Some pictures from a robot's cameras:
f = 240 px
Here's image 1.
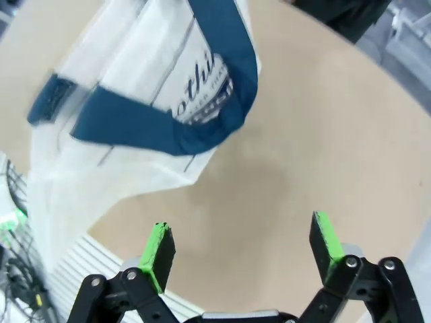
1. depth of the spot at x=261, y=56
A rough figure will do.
approx. 0.40 m
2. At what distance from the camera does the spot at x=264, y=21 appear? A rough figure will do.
approx. 0.40 m
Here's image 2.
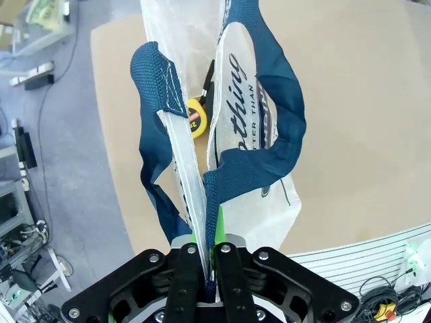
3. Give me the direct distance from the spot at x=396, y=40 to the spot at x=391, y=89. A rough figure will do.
approx. 0.12 m
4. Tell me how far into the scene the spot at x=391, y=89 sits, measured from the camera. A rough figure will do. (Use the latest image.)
approx. 0.42 m
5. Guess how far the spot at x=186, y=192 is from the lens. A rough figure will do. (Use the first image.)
approx. 0.42 m
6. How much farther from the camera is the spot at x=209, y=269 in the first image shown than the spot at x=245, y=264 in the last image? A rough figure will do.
0.32 m
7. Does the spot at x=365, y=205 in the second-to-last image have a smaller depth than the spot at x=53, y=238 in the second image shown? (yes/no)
yes
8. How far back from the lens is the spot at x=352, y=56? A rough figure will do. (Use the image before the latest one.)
approx. 0.39 m
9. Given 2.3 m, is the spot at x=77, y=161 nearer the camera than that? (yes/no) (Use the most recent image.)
yes
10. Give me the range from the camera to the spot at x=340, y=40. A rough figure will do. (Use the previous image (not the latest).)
approx. 0.39 m
